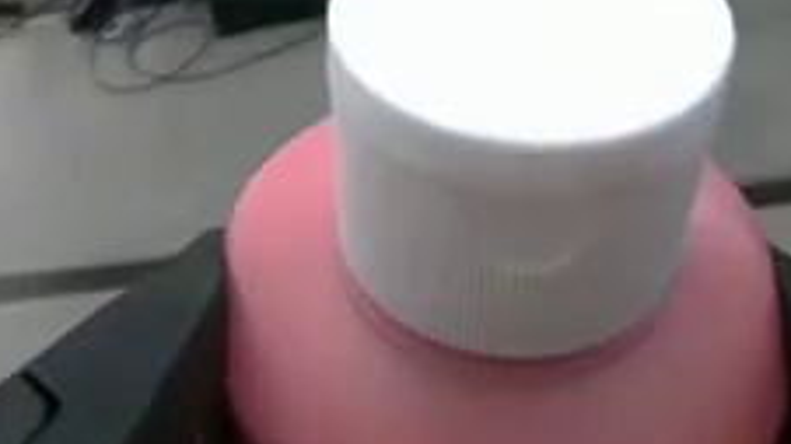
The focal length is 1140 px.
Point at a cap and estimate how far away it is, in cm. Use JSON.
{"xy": [526, 29], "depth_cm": 7.6}
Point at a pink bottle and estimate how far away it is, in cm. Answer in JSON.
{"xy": [509, 382], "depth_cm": 8.2}
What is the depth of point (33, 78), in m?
2.76
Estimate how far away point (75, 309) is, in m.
1.96
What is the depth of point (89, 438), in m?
0.07
